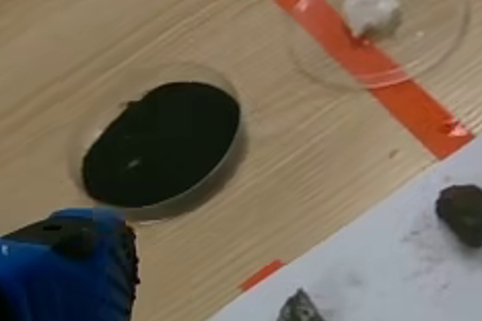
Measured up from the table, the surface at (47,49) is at 0 in.
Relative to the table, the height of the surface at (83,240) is 8 in.
